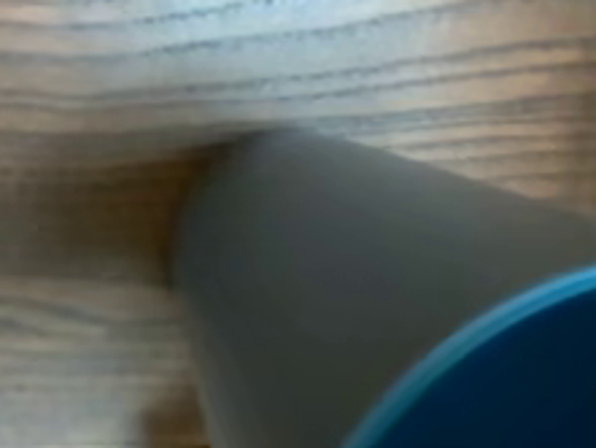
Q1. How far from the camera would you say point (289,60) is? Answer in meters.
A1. 0.25 m or so.

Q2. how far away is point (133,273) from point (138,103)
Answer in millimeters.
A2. The distance is about 49 mm.

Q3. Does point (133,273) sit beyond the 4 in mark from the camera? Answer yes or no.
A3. yes

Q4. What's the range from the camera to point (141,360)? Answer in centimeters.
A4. Around 26 cm.

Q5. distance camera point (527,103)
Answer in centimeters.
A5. Depth: 27 cm.

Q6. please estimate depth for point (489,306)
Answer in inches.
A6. 4 in, roughly.

